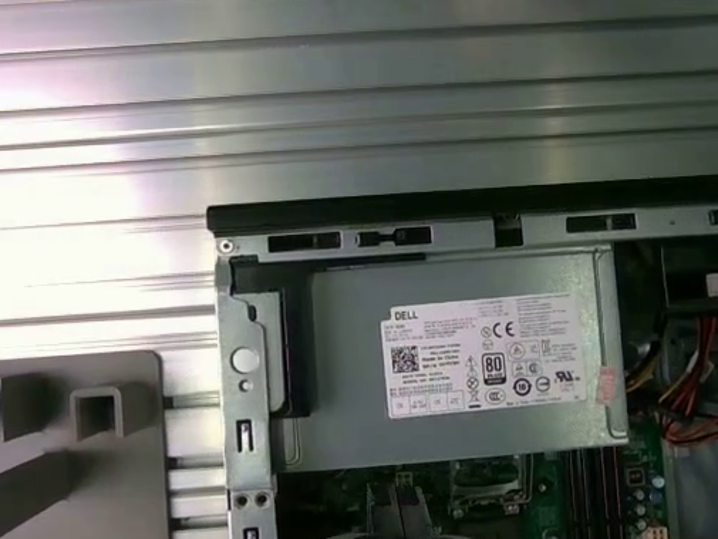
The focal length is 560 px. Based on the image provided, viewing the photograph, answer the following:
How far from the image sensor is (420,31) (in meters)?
0.394

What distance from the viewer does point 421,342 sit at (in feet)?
0.708

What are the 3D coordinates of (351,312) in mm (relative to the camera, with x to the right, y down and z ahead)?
(-3, 17, 216)

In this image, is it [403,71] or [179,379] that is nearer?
[179,379]

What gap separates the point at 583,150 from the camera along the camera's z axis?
39.0cm

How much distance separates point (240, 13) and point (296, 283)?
0.262 metres

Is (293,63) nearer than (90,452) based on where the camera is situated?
No

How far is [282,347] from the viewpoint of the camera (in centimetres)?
20.3

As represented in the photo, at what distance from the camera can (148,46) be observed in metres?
0.387

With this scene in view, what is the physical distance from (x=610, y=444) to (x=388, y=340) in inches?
3.76

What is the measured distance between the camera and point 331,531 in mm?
343

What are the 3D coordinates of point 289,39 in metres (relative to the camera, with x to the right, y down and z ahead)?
(-0.048, -0.157, 0.391)

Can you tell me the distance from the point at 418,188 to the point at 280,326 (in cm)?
20.7

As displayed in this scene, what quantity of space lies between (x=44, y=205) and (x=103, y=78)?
9.5cm

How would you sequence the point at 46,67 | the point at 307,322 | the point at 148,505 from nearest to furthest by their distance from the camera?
the point at 307,322 < the point at 148,505 < the point at 46,67

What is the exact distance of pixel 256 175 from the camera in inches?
15.01

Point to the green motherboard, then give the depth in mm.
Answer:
(496, 494), 344 mm

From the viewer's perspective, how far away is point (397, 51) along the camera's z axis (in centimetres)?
39.2
